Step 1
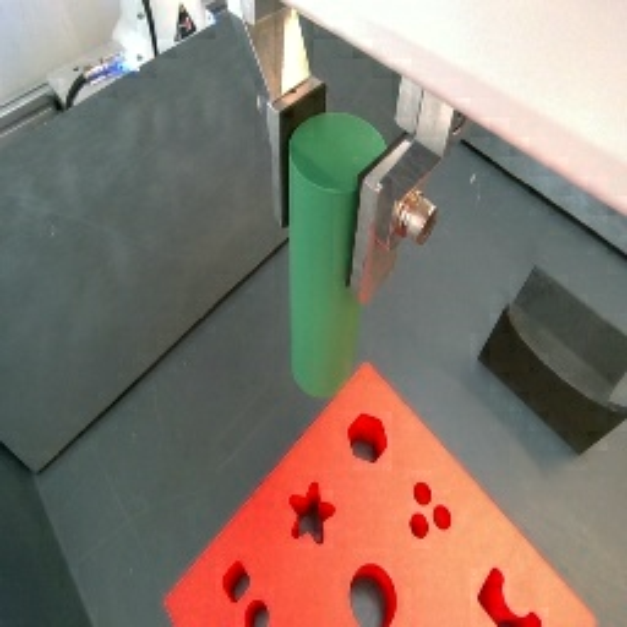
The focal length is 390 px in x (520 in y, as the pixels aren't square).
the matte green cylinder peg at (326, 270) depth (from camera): 14.6 cm
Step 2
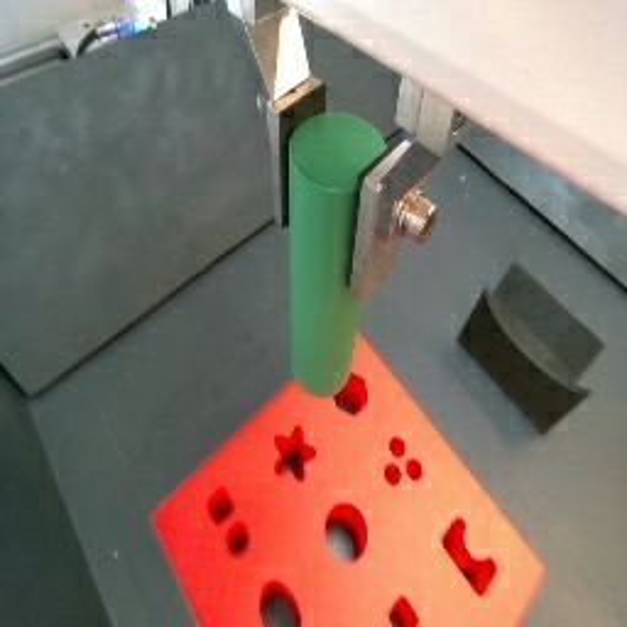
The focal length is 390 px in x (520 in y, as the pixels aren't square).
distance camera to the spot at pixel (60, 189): 38.2 cm
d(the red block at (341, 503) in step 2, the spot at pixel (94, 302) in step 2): 30.1 cm
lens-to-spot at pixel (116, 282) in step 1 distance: 39.8 cm
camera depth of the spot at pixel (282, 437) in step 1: 39.2 cm
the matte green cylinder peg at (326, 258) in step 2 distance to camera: 14.1 cm
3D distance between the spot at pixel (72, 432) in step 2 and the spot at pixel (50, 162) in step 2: 20.2 cm
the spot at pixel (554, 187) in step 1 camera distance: 52.3 cm
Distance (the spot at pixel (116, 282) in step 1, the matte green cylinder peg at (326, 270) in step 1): 32.6 cm
